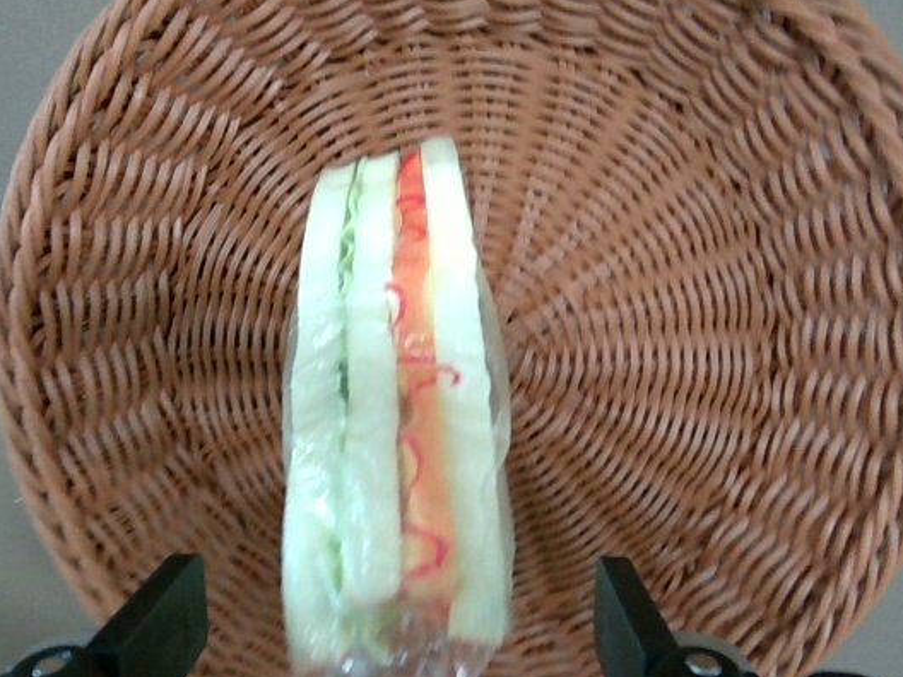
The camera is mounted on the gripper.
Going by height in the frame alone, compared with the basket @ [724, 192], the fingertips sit lower.
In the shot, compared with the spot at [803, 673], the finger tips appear higher.
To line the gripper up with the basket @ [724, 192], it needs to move 10.8 cm right.
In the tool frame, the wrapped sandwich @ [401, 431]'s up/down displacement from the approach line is 3.7 cm up.
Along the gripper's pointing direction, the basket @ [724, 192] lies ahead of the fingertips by 8.7 cm.
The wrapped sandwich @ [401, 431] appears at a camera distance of 15.0 cm.
